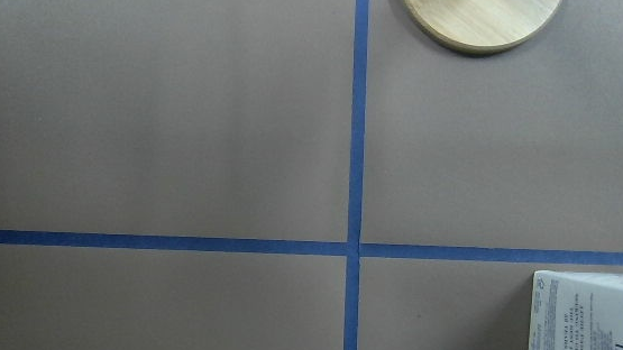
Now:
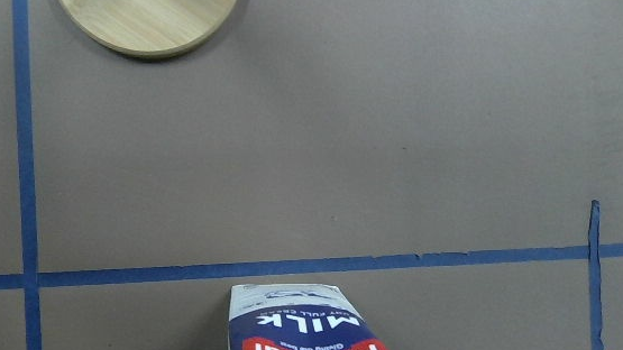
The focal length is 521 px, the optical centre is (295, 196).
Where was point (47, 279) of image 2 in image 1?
[368, 250]
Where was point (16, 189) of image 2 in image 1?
[346, 164]
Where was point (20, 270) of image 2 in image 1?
[345, 239]
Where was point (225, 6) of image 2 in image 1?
[551, 9]
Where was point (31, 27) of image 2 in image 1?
[371, 19]
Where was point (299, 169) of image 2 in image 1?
[603, 165]
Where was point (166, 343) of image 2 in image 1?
[470, 319]
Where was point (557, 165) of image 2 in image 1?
out of view
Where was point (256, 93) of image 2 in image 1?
[568, 91]
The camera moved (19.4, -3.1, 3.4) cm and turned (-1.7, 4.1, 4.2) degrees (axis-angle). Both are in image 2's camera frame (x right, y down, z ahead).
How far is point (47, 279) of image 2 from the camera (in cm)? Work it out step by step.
Same point in image 1: (368, 250)
Lens distortion: small
With the camera's turn undone = (368, 250) rotated by (1.7, -4.1, -4.2) degrees = (333, 230)
Disparity in x = 333 − 47 = 286 px
Pixels from centre = 333 − 295 = 38 px
Depth = (focal length × move right − pixels from centre × move ahead) ÷ disparity = (521 × 19.4 − 38 × 3.4) ÷ 286 = (10107.4 − 129.2) ÷ 286 = 9978.2 ÷ 286 = 34.9 cm
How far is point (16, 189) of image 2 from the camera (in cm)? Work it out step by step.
Same point in image 1: (346, 164)
Lens distortion: small
With the camera's turn undone = (346, 164) rotated by (1.7, -4.1, -4.2) degrees = (306, 146)
Disparity in x = 306 − 16 = 290 px
Pixels from centre = 306 − 295 = 11 px
Depth = (focal length × move right − pixels from centre × move ahead) ÷ disparity = (521 × 19.4 − 11 × 3.4) ÷ 290 = (10107.4 − 37.4) ÷ 290 = 10070 ÷ 290 = 34.7 cm
